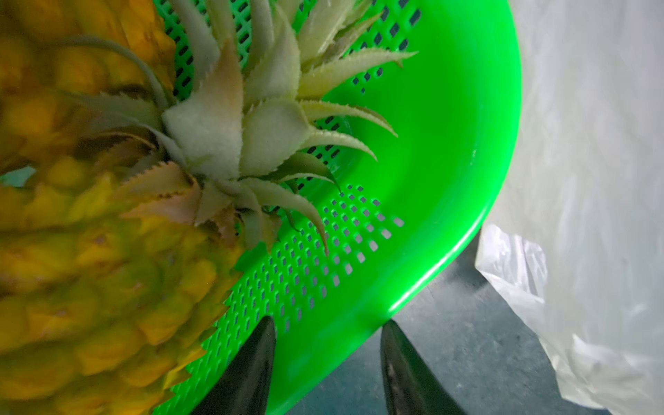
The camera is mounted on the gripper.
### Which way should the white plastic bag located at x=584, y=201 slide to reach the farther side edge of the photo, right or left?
left

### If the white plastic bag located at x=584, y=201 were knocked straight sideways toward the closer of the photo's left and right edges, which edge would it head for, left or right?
right

